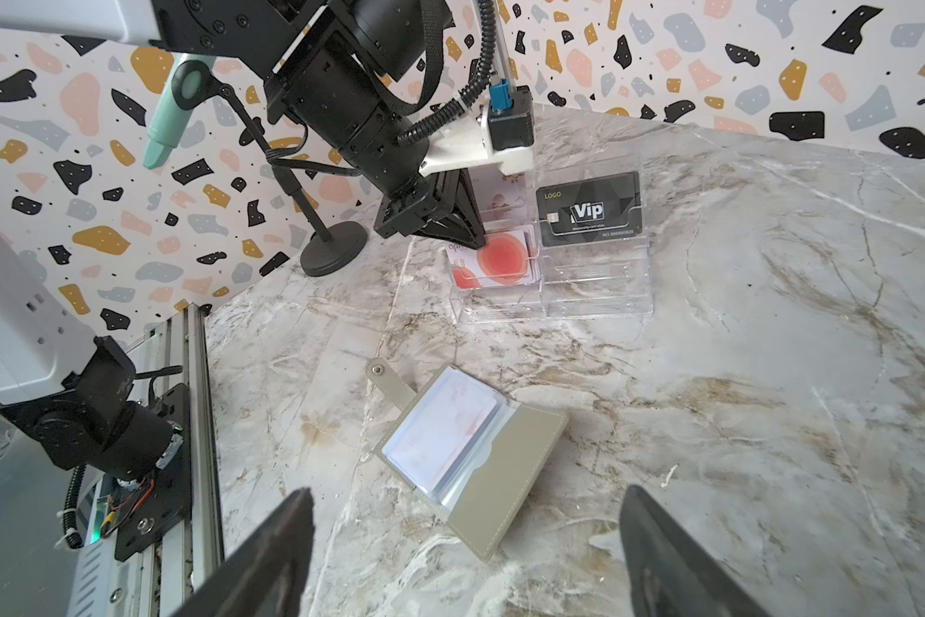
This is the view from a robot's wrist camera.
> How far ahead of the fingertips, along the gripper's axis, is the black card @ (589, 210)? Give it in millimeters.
300 millimeters.
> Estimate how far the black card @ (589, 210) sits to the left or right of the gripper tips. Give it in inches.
Right 4.4 inches.
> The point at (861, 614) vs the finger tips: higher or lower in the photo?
Lower.
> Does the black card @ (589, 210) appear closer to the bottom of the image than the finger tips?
No.
